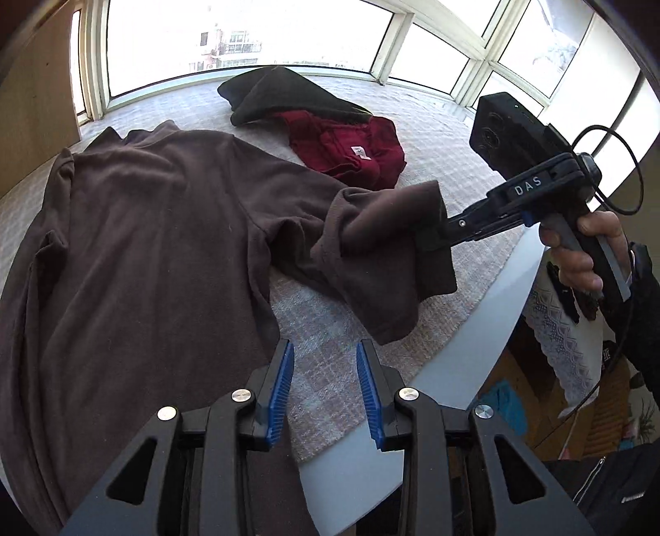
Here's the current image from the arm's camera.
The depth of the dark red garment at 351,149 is 11 inches.
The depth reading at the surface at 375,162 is 11 inches.
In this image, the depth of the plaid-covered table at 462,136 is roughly 23 inches.
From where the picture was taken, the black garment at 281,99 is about 12 inches away.
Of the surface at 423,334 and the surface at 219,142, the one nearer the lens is the surface at 423,334.
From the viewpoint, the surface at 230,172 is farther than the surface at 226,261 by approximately 2 inches.
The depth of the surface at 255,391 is 3 inches.
